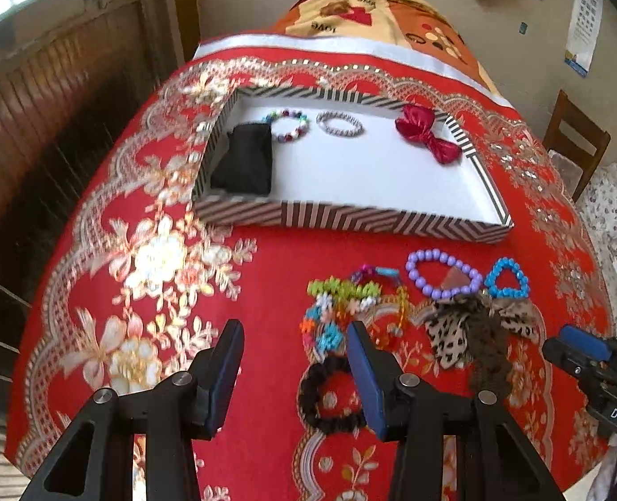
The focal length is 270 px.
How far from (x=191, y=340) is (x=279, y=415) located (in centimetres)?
8.7

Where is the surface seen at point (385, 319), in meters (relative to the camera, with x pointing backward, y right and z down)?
(-0.213, 0.063, 0.055)

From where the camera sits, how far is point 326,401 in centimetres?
17.6

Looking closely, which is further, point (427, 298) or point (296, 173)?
point (296, 173)

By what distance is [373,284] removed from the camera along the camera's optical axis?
0.225 m

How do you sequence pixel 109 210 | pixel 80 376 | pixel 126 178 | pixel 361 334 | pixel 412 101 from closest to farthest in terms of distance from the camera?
pixel 361 334 → pixel 80 376 → pixel 109 210 → pixel 126 178 → pixel 412 101

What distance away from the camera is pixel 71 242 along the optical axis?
0.721ft

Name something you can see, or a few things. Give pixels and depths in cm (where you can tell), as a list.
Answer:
- slatted wooden wall (30,119)
- red bow (426,139): 33.1 cm
- multicoloured bead bracelet (287,122)
- black bracelet (330,395)
- wooden chair (575,139)
- striped-rim white tray (341,219): 23.6 cm

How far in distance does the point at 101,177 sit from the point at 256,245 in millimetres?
242

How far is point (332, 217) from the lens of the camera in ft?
0.765

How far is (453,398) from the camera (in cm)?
7.0

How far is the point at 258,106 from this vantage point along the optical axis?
1.172ft

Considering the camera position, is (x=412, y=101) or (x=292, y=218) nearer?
(x=292, y=218)

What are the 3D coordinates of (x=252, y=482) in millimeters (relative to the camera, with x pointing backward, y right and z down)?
(-138, -37, 163)

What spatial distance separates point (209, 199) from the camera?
21.3 cm

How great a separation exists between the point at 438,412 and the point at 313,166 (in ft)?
0.899

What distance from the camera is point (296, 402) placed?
0.174m

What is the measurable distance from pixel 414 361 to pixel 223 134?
30.6cm
